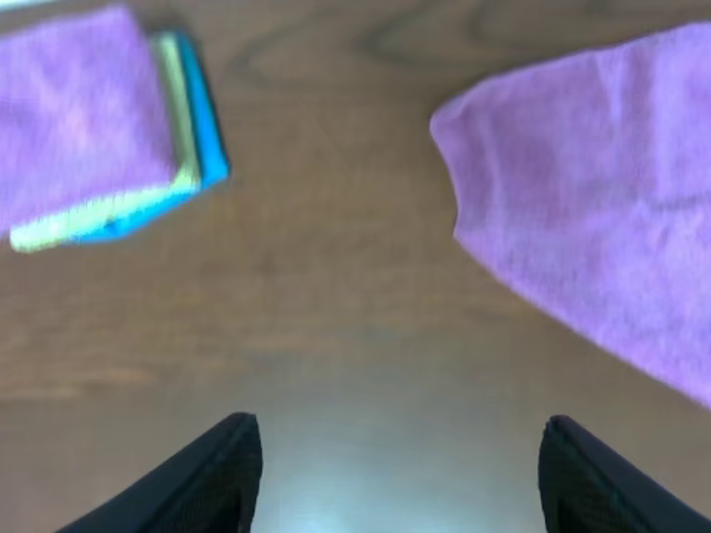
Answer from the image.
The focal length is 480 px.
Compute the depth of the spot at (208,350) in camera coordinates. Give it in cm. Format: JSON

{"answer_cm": 38.7}

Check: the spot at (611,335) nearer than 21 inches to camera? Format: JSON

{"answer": true}

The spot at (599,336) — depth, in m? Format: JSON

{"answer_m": 0.339}

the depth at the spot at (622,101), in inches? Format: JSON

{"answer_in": 14.7}

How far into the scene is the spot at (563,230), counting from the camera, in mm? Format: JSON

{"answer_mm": 359}

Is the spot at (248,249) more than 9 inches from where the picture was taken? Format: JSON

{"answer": true}

